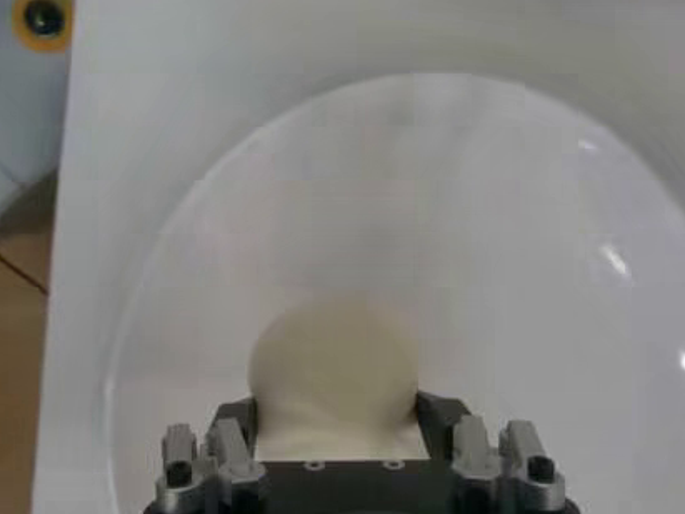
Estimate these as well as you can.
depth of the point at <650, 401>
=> It's about 0.298 m away.
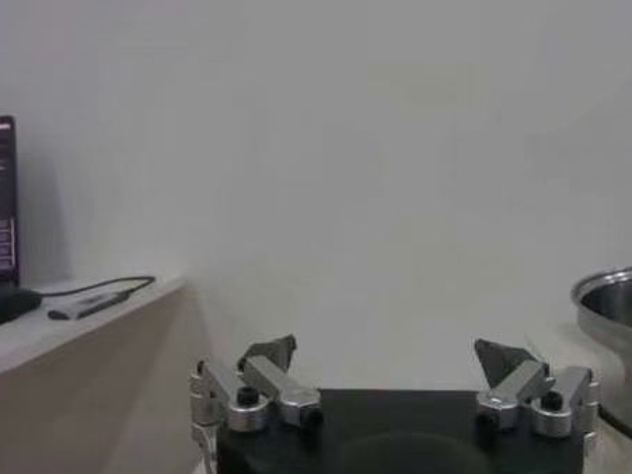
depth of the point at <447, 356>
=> It's about 0.675 m away.
